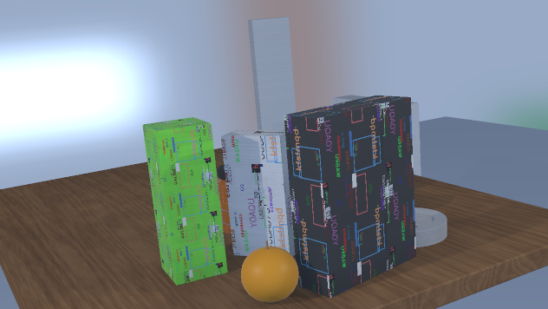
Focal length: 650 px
Looking at point x=110, y=264 and the box seen at x=351, y=191, the camera sits closer to the box seen at x=351, y=191.
Point x=368, y=200 appears at a camera distance of thirty-one inches.
Between point x=381, y=299 and point x=250, y=206, the one that lies farther from the camera is point x=250, y=206.
From the viewpoint of this photo, point x=184, y=292 is thirty-two inches away.
